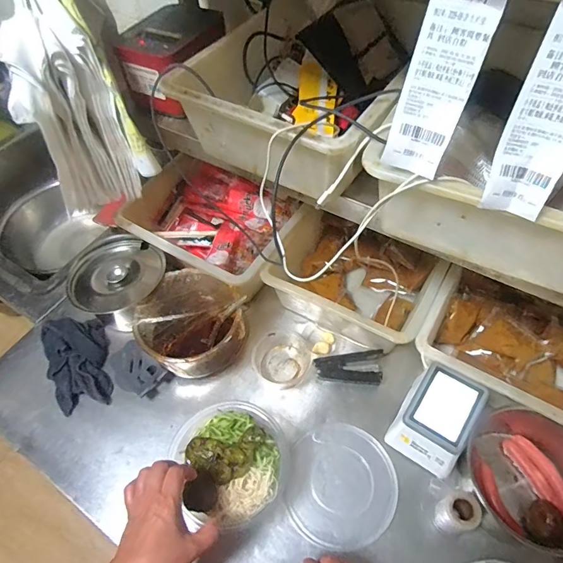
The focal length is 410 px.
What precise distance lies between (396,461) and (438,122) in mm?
498

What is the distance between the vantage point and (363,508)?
1.952ft

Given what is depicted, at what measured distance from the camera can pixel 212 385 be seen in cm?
73.0

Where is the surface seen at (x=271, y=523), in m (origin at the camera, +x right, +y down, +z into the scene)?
(-0.014, 0.346, 0.582)

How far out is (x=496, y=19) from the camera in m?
0.30

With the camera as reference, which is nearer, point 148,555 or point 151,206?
point 148,555

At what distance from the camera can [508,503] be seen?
0.60 meters

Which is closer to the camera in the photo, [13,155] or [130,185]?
[130,185]

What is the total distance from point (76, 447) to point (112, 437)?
6.0cm

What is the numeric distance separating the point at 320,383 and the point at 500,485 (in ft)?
1.01

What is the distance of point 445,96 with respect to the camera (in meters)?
0.34

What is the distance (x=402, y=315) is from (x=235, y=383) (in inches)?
12.54

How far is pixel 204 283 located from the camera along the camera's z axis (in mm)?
727

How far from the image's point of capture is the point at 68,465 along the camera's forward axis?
0.65 meters

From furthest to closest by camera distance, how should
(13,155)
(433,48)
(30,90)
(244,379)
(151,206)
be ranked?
(13,155), (151,206), (244,379), (30,90), (433,48)

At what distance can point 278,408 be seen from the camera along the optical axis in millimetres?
675

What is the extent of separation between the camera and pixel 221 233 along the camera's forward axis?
2.667 ft

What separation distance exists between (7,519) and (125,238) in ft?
4.06

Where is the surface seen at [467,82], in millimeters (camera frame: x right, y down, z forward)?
(150, -161, 329)

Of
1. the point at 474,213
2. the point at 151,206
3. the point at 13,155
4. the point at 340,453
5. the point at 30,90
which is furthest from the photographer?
the point at 13,155

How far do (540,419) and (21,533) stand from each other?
1.59 m

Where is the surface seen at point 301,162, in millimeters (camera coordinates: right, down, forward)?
(26, -153, 524)

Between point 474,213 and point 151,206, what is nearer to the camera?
point 474,213
